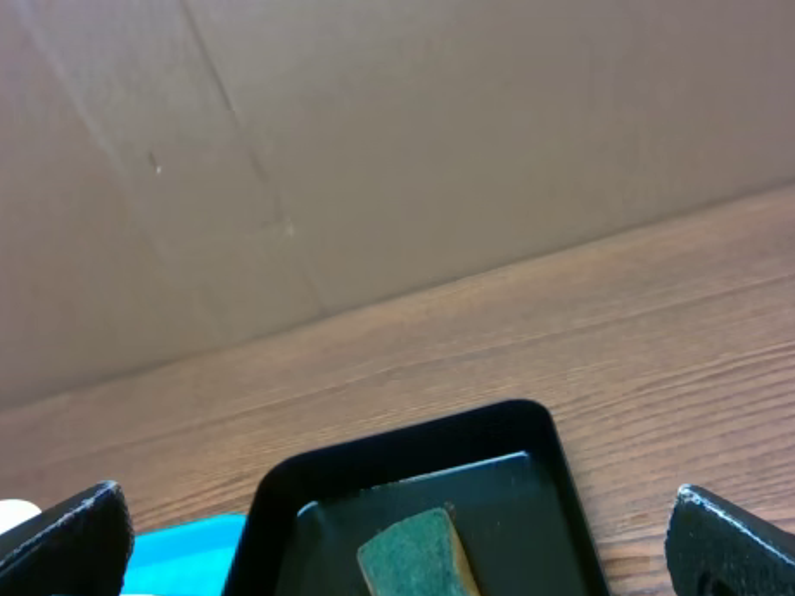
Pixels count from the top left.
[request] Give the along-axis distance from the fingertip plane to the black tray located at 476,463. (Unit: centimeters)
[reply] 21.3 cm
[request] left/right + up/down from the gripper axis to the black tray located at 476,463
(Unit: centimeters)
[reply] 5.0 cm right, then 16.7 cm down
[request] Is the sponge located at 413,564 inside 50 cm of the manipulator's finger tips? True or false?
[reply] True
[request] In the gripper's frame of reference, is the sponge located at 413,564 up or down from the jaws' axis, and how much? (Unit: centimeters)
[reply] 15.5 cm down
